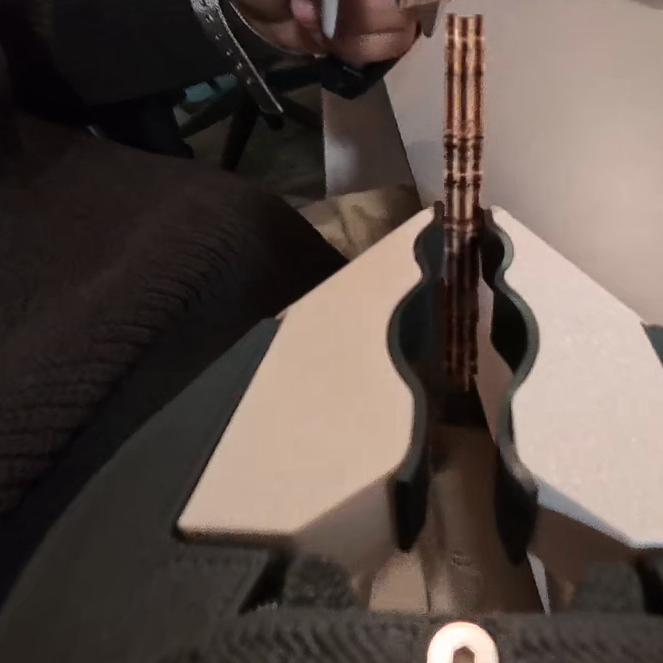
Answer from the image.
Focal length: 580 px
**Question:** Depth-wise, pixel (229,551) or pixel (373,161): which comes first? Tell me briefly.
**Answer:** It looks like pixel (229,551) is nearer.

**Question:** How far does the camera sit from pixel (241,422)? Tell me briefly.
**Answer:** Looks like 8.3 cm.

**Question:** Give the 3D distance separating pixel (373,161) and pixel (281,51). Tell me briefly.
**Answer:** They're about 50.8 cm apart.

**Question:** How far does the camera sit from pixel (618,508)? Tell me briefly.
**Answer:** The depth is 6.3 cm.

**Question:** Depth of pixel (36,179) from the viewer? Tell me briefly.
**Answer:** 26.7 cm from the camera.

**Question:** Work out how far pixel (279,62) is from the camera's viewpoint. Tell me briefly.
**Answer:** I'd say 33.8 cm.

